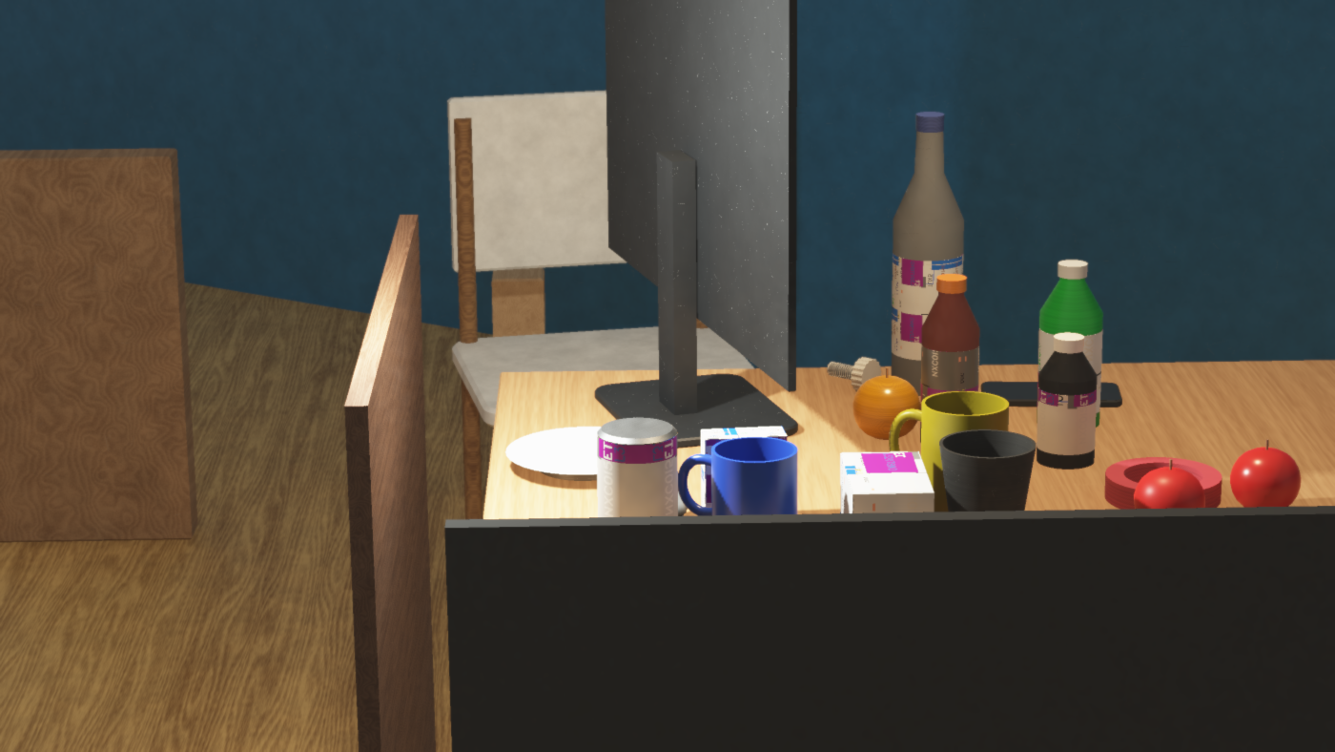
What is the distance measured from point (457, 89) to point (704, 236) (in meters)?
3.428

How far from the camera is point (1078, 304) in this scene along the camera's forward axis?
3030 mm

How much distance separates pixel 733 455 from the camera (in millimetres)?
2754

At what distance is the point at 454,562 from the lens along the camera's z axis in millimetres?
2354

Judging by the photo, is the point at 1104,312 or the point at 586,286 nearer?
the point at 1104,312

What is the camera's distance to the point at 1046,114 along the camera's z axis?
562.1 cm

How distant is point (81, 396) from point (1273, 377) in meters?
2.512

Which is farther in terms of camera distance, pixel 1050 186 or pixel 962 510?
pixel 1050 186

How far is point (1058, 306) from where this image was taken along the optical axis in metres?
3.034

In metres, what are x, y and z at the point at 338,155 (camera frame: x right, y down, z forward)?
(-0.737, -0.494, 6.615)

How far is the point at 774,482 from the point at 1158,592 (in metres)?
0.440

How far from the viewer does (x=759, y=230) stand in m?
2.853

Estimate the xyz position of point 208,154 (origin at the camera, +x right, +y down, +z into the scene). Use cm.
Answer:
(-106.1, -51.2, 683.0)

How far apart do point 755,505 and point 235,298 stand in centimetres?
427.8

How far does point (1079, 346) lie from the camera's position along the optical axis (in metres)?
2.920

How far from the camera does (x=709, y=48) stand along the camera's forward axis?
9.682 ft

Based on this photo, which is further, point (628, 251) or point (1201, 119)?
point (1201, 119)
